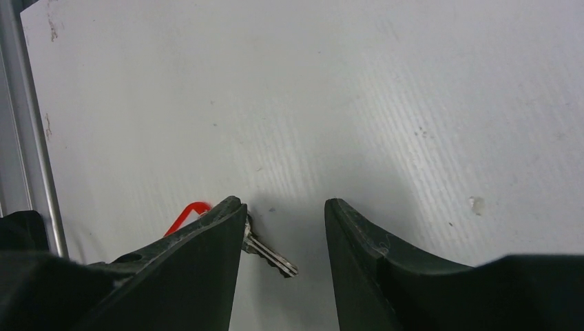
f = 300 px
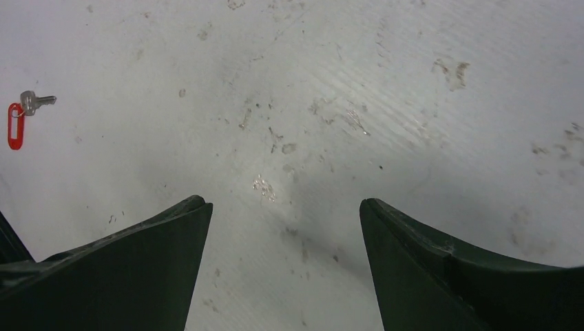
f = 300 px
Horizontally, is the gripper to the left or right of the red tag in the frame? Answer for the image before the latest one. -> Right
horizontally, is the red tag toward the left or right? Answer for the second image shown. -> Left
